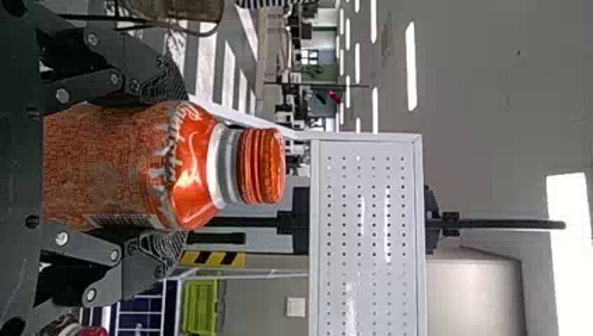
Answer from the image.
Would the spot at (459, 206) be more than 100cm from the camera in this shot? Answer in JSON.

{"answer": true}

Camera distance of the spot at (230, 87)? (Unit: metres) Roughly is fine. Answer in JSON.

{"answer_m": 4.61}

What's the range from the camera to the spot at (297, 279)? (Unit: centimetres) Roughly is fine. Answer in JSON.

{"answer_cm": 208}

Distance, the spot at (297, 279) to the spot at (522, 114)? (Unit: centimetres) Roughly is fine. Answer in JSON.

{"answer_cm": 194}

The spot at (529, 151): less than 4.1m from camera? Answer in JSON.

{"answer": true}

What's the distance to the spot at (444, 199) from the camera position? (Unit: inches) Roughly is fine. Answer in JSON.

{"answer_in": 126}

